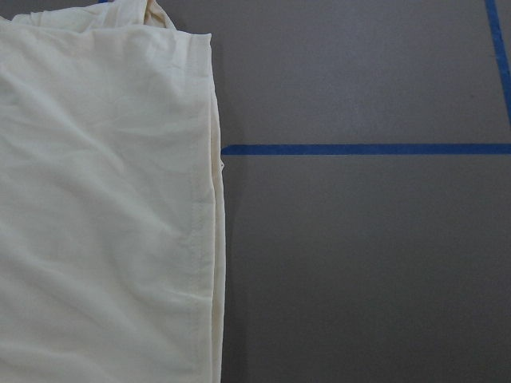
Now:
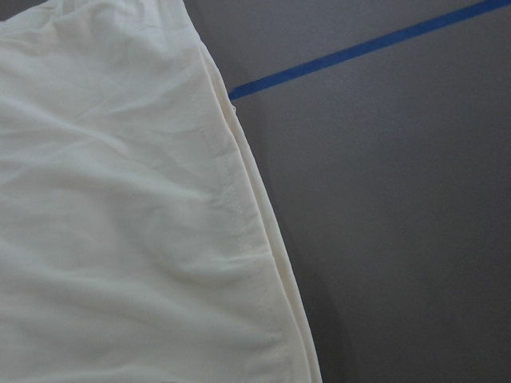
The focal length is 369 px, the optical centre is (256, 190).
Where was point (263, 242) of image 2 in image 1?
[209, 288]
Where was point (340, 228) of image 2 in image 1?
[273, 294]
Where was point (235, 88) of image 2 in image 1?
[229, 145]
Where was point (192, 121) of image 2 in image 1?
[184, 166]
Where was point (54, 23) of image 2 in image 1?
[94, 33]
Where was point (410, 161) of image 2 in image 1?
[345, 258]
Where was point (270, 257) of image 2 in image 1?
[209, 302]
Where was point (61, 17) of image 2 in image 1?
[101, 26]
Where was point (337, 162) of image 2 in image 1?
[289, 239]
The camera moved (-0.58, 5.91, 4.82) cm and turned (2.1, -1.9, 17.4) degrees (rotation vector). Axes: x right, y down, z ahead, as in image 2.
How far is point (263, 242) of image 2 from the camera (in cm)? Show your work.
Match in image 1: (209, 288)
Lens distortion: small
Corrected for the turn = (209, 288) rotated by (-2.1, 1.9, -17.4) degrees = (254, 310)
Shift in y = 310 - 242 = 68 px
Pixels from centre = 310 - 190 = 120 px
Depth = (focal length * move down - pixels from centre * move ahead) / shift = (369 * 5.91 - 120 * 4.82) / 68 = (2180.79 - 578.4) / 68 = 1602.39 / 68 = 23.6 cm
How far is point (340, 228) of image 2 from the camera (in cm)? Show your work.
Match in image 1: (273, 294)
Lens distortion: small
Corrected for the turn = (273, 294) rotated by (-2.1, 1.9, -17.4) degrees = (318, 297)
Shift in y = 297 - 228 = 69 px
Pixels from centre = 297 - 190 = 107 px
Depth = (focal length * move down - pixels from centre * move ahead) / shift = (369 * 5.91 - 107 * 4.82) / 69 = (2180.79 - 515.74) / 69 = 1665.05 / 69 = 24.1 cm
